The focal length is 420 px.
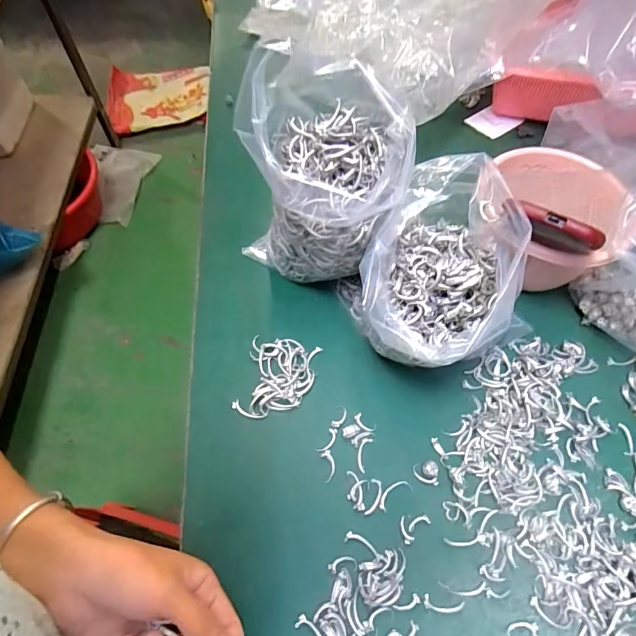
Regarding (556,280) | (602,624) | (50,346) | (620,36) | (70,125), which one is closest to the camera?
(602,624)

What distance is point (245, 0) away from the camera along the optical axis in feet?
2.447

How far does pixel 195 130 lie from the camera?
1.627 meters

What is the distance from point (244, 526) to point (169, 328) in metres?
0.972

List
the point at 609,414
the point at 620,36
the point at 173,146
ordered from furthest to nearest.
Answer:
the point at 173,146, the point at 620,36, the point at 609,414

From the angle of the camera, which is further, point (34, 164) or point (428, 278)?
point (34, 164)

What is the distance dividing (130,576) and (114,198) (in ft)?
4.679

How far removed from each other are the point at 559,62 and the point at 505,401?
0.420 meters

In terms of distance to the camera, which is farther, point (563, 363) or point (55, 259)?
point (55, 259)

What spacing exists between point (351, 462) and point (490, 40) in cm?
50.9

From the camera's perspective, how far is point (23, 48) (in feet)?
5.988

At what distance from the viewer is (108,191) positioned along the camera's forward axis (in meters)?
1.444

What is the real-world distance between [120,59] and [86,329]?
1345mm

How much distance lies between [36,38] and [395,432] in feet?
7.196

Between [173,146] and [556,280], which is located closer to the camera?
[556,280]

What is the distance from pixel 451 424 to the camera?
0.368m

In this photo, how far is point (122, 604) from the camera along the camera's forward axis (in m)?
0.237

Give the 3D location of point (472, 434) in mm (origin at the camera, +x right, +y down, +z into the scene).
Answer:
(135, 102, 361)

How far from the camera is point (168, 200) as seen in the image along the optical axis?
1.487 meters

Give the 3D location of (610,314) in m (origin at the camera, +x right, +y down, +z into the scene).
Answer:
(0.291, -0.002, 0.417)

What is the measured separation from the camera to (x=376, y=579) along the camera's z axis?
0.979 feet

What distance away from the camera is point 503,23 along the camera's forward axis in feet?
1.705

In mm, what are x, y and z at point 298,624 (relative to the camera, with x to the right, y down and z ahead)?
(-14, 216, 285)
